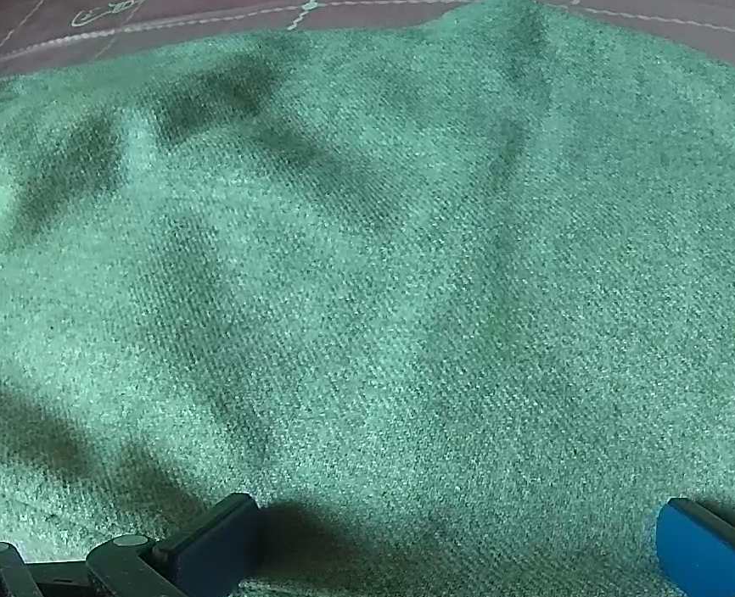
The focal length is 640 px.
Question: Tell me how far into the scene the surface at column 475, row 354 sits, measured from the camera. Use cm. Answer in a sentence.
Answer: The estimated depth of the surface at column 475, row 354 from the camera is 16.2 centimeters.

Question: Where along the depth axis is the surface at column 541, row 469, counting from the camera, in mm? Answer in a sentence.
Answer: The estimated depth of the surface at column 541, row 469 from the camera is 140 millimeters.

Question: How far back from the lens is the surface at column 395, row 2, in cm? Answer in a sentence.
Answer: In this image, the depth of the surface at column 395, row 2 is roughly 32.7 centimeters.

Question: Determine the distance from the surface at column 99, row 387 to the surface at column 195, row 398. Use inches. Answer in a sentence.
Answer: Measured point to point, the surface at column 99, row 387 and the surface at column 195, row 398 are 1.3 inches apart.

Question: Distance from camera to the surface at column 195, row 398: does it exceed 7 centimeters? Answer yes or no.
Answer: yes

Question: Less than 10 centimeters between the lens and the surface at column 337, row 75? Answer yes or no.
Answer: no

